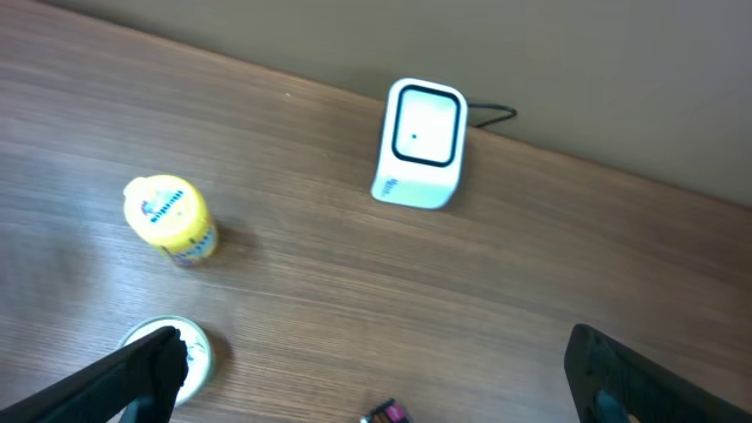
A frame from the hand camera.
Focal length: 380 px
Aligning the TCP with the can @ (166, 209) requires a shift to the left.
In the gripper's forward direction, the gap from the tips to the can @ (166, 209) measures 19.7cm.
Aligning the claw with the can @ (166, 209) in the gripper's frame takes 16.5cm left and 5.7cm down.
